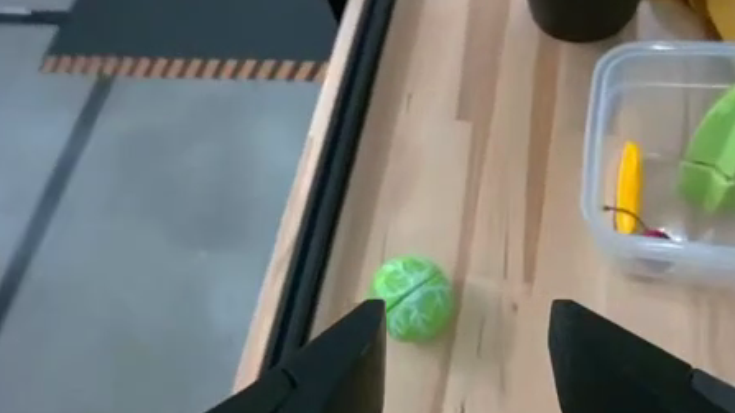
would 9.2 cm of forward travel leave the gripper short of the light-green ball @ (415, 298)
Yep
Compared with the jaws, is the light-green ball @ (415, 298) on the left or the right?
Looks like left.
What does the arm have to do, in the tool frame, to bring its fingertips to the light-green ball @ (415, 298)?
Shift 1.9 cm left, 8.4 cm down and 18.1 cm forward.
